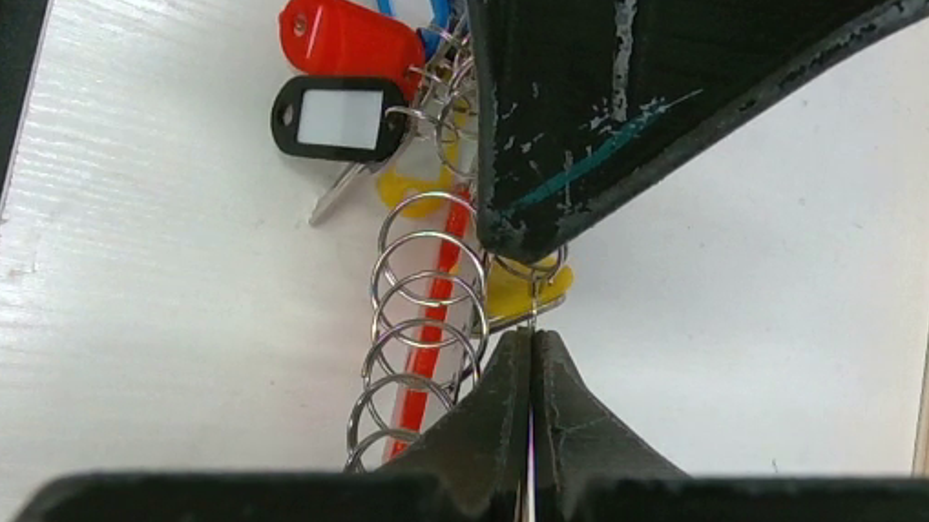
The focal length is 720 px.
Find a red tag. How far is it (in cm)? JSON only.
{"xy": [333, 37], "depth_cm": 17.3}
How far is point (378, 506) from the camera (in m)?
0.03
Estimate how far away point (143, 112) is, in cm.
17.8
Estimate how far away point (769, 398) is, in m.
0.32
